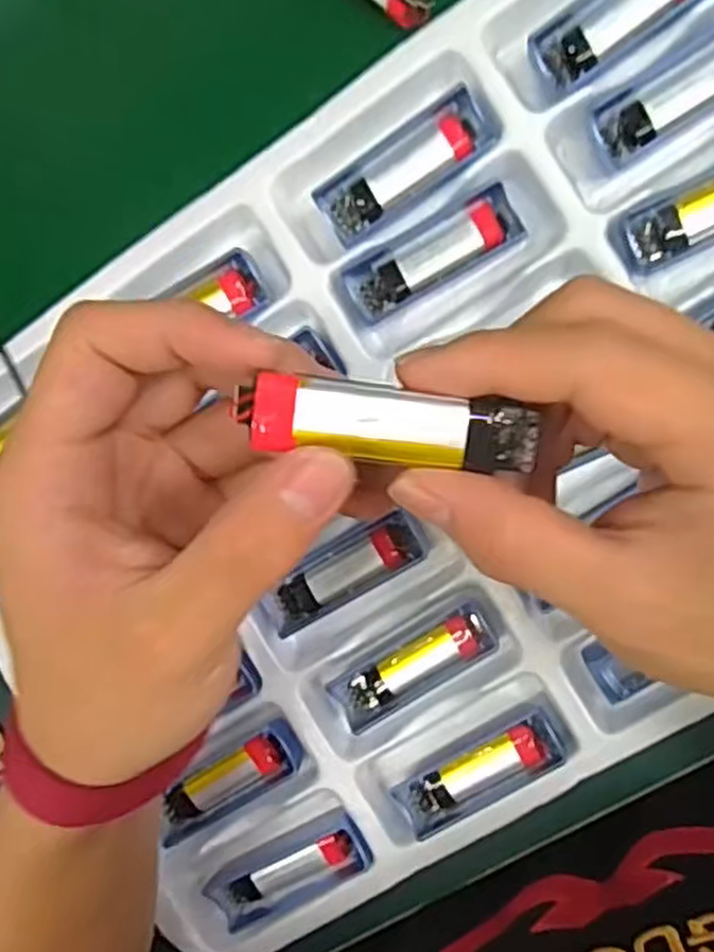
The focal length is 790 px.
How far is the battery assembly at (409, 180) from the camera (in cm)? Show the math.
Endpoints: (334, 225), (471, 123)
Actual size ≈ 7.6 cm
Size in pixels = sqrt((471 - 334)^2 + (225 - 123)^2) = 171 px
Depth = focal length * actual size / size in pixels = 790 * 7.6 / 171 = 35.1 cm
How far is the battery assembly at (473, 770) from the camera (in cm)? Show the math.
Endpoints: (413, 808), (547, 741)
Actual size ≈ 7.0 cm
Size in pixels = sqrt((547 - 413)^2 + (808 - 741)^2) = 150 px
Depth = focal length * actual size / size in pixels = 790 * 7.0 / 150 = 36.9 cm
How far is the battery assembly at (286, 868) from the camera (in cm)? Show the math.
Endpoints: (231, 897), (355, 843)
Actual size ≈ 6.7 cm
Size in pixels = sqrt((355 - 231)^2 + (897 - 843)^2) = 135 px
Depth = focal length * actual size / size in pixels = 790 * 6.7 / 135 = 39.2 cm
